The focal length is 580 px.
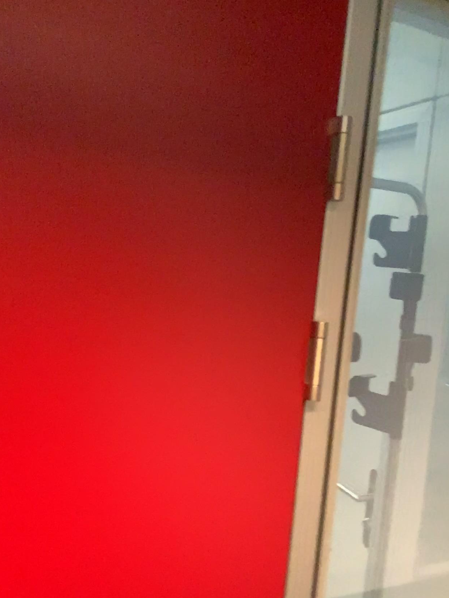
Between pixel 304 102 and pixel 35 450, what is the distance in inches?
23.4

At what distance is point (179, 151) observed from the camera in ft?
2.48

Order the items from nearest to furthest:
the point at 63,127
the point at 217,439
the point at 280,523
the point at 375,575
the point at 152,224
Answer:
1. the point at 63,127
2. the point at 152,224
3. the point at 217,439
4. the point at 280,523
5. the point at 375,575

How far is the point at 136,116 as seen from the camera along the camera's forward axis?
0.73 m

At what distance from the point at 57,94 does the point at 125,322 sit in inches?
11.5

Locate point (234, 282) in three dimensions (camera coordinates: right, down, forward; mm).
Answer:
(14, -24, 811)

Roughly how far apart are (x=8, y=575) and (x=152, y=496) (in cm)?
20

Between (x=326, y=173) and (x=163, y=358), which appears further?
(x=326, y=173)

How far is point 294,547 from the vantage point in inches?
35.7

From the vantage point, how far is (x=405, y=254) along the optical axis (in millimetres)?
1573

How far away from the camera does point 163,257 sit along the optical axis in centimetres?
76

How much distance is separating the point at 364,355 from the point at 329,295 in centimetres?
94

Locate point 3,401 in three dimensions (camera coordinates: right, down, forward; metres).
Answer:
(-0.27, 0.12, 0.70)

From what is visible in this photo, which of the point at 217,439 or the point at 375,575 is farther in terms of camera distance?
the point at 375,575

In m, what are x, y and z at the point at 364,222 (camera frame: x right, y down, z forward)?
(0.22, -0.12, 0.92)

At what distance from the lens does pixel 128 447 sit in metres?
0.78

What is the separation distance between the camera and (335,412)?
2.97 feet

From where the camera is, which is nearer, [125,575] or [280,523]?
[125,575]

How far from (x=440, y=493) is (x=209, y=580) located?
734mm

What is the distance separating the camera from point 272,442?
87 centimetres

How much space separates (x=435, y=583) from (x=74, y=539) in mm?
764

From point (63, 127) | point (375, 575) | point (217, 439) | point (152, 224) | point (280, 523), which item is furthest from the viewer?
point (375, 575)

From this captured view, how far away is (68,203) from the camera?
0.71 m
